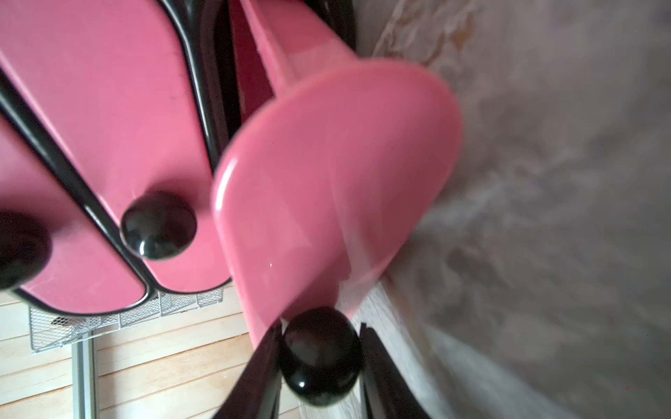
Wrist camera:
Please report the distance between the lens and the pink drawer near (92, 58). A rough figure will do.
=> Its depth is about 7 cm.
How far into the scene is the round black knob near (320, 352), counting from the camera? A rough figure will do.
=> The round black knob near (320, 352) sits about 7 cm away.
How far off is the round black knob near (320, 352) from the pink drawer near (92, 58)? A rough figure will do.
=> About 11 cm, straight-line.
